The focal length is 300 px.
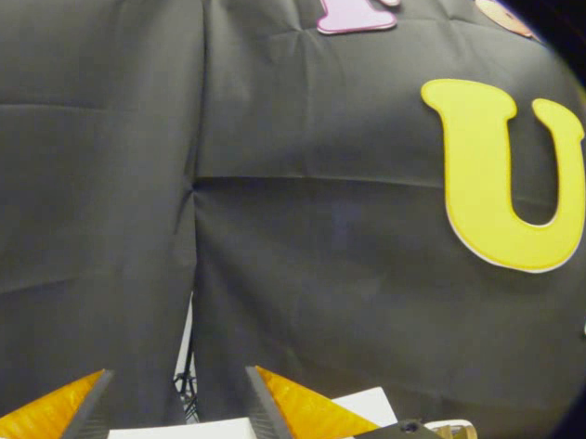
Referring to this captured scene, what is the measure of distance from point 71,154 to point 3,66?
26.3cm

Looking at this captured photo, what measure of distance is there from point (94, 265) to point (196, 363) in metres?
0.469

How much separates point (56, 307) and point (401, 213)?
2.090 feet

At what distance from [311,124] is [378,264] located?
307mm

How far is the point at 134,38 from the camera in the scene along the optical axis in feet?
1.580

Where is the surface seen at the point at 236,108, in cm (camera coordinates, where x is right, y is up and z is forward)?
(-10.4, 27.6, 59.9)

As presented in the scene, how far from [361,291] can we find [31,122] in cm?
68.2

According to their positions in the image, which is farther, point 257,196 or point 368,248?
point 257,196

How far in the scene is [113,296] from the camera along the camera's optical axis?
47.2 cm

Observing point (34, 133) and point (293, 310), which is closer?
point (34, 133)

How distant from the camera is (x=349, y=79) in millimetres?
500

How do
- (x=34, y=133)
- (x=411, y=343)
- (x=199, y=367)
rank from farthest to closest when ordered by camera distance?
1. (x=199, y=367)
2. (x=411, y=343)
3. (x=34, y=133)

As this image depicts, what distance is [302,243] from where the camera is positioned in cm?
56.5

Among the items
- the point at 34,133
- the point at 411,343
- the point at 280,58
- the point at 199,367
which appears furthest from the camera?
the point at 199,367

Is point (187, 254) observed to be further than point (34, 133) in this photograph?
Yes

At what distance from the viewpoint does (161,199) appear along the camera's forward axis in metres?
0.551

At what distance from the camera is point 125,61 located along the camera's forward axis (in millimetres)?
473

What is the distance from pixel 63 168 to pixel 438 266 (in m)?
0.671

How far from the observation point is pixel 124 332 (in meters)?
0.488

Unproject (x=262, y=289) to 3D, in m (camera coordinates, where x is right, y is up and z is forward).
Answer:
(-0.059, -0.161, 0.591)

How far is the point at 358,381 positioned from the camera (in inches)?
20.45

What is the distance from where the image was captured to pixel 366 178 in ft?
1.658

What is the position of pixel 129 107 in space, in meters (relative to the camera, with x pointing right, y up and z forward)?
(-0.300, 0.269, 0.489)
